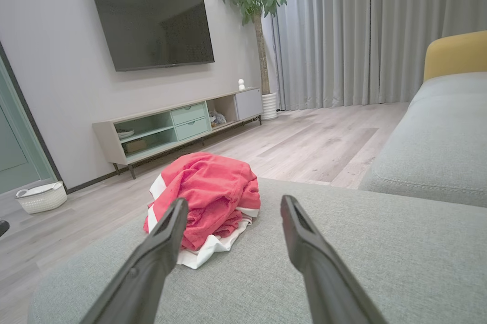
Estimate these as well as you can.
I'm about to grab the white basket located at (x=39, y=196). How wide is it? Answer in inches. Approx. 7.9in
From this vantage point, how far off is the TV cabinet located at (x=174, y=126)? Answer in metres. Approx. 2.195m
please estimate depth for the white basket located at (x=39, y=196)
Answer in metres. Approx. 1.660m
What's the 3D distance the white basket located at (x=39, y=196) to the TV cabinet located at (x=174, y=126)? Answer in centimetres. Approx. 120.3cm
